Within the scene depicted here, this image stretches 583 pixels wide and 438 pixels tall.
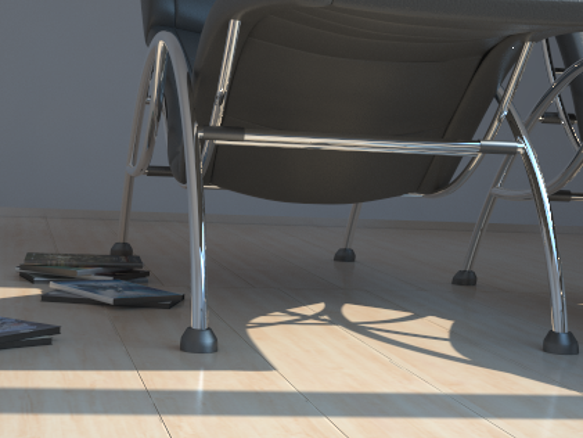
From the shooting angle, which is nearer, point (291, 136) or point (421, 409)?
point (421, 409)

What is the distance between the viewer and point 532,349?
2563 mm

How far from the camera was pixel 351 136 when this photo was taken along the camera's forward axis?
2659 mm

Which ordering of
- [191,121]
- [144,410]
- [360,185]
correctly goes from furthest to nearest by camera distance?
1. [360,185]
2. [191,121]
3. [144,410]

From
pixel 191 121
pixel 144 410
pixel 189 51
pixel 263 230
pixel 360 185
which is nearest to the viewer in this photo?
pixel 144 410

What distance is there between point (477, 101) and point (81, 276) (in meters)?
1.15

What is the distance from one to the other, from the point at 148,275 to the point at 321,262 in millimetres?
879

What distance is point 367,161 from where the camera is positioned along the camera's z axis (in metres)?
2.99

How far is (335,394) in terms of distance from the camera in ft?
6.67

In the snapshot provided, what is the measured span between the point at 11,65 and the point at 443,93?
3.07 m

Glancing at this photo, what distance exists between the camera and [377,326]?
279 cm

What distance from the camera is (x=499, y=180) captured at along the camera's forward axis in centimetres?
343

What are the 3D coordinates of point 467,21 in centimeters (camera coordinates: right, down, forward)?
(30, -34, 211)

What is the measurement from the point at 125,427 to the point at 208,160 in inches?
44.0

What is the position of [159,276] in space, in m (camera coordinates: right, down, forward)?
(-0.38, 0.16, 3.53)

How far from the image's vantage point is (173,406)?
1889mm

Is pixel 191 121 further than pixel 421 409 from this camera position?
Yes

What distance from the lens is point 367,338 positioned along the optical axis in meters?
2.61

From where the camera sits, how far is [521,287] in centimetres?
368

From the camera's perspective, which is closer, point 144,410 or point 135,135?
point 144,410

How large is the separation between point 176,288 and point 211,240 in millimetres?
1490

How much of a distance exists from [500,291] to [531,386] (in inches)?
54.7

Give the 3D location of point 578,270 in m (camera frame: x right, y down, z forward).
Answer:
(1.00, 0.18, 4.26)
